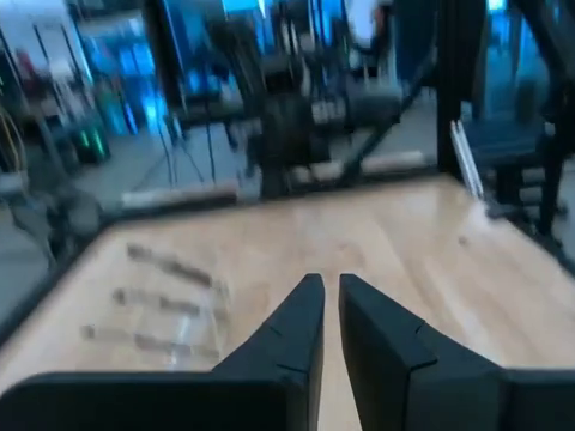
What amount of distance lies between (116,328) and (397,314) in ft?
1.621

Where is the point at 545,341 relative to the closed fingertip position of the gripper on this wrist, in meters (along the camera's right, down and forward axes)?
(0.242, 0.103, 0.263)

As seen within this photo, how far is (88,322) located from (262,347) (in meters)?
0.531

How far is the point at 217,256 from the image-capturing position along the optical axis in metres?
0.621

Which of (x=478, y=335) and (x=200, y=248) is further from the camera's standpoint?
(x=200, y=248)

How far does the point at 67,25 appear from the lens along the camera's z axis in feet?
12.873

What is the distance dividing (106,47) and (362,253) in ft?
14.576

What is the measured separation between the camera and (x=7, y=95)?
370.3 cm

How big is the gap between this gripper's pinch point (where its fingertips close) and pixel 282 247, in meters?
0.510

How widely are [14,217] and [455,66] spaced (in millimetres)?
2710

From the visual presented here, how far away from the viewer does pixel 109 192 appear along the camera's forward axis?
10.411 feet

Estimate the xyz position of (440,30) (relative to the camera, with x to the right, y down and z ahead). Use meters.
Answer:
(0.268, -0.324, 0.677)

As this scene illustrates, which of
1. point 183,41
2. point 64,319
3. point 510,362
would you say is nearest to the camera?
point 510,362

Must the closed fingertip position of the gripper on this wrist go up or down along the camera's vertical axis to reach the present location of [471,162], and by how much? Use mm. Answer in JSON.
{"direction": "up", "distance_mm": 117}

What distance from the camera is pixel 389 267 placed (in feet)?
1.717

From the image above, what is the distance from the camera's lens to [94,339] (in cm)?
47.8

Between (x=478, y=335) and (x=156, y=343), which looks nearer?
(x=478, y=335)

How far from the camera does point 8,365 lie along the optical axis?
45.5 cm

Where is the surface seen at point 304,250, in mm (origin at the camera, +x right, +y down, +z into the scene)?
(27, 54, 596)

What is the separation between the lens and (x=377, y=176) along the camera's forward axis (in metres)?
0.789

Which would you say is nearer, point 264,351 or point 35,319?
point 264,351

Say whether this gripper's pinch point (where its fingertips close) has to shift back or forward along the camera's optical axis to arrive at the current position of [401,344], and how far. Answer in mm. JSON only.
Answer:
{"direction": "back", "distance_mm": 44}

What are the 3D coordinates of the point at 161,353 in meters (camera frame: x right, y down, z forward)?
(-0.144, 0.157, 0.439)

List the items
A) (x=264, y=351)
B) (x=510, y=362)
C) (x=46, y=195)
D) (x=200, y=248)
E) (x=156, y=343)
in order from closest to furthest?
1. (x=264, y=351)
2. (x=510, y=362)
3. (x=156, y=343)
4. (x=200, y=248)
5. (x=46, y=195)

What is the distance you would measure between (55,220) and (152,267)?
2.163 meters

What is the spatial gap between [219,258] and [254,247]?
0.058m

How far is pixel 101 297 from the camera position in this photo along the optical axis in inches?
22.08
